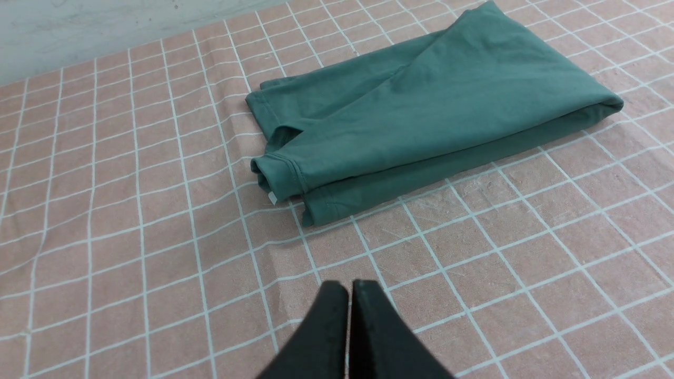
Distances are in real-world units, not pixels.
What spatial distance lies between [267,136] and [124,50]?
33.8 centimetres

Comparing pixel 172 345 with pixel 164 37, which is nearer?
pixel 172 345

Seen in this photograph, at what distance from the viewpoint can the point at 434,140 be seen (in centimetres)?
41.1

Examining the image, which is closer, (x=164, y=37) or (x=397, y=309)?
(x=397, y=309)

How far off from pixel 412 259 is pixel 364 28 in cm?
37.6

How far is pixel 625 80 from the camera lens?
0.492 metres

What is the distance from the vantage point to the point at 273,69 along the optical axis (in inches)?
24.06

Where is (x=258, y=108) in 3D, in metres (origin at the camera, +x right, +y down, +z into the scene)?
(-0.092, -0.100, 0.542)

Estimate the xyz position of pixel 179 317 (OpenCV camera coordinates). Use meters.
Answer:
(-0.129, 0.098, 0.385)

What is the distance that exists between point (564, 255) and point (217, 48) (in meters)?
0.518

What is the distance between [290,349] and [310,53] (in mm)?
582

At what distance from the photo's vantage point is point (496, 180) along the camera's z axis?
435 millimetres

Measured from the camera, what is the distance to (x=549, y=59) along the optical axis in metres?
0.483

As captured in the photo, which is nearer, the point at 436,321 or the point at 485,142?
the point at 436,321

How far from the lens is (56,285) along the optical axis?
0.423m

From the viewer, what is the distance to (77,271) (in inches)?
16.95

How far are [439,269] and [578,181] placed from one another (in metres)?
0.152

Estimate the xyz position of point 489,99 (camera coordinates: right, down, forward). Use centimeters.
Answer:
(13.9, -8.9, 44.1)

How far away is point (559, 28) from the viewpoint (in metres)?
0.568

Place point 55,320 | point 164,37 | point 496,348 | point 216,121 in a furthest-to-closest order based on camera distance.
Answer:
point 164,37, point 216,121, point 55,320, point 496,348

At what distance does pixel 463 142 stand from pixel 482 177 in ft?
0.146

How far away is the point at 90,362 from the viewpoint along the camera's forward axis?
1.214 ft

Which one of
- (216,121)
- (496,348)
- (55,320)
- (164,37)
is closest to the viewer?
(496,348)
